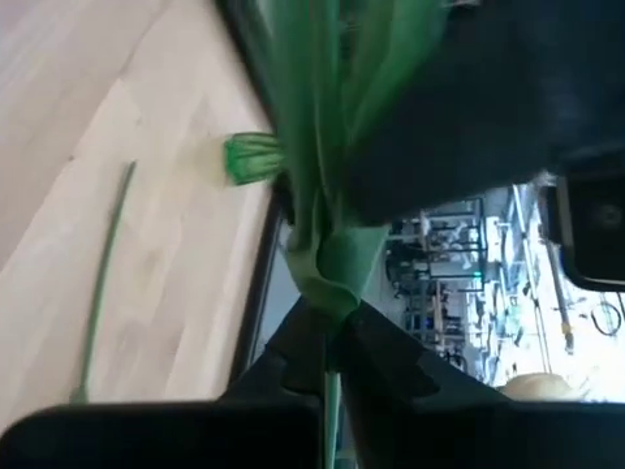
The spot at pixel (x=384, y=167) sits 2.9 inches from the camera.
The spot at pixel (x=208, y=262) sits 18.1 inches from the camera.
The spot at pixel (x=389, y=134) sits 2.9 inches from the camera.
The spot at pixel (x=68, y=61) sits 11.2 inches from the camera.
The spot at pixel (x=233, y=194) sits 20.7 inches from the camera.
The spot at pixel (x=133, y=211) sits 13.6 inches from the camera.
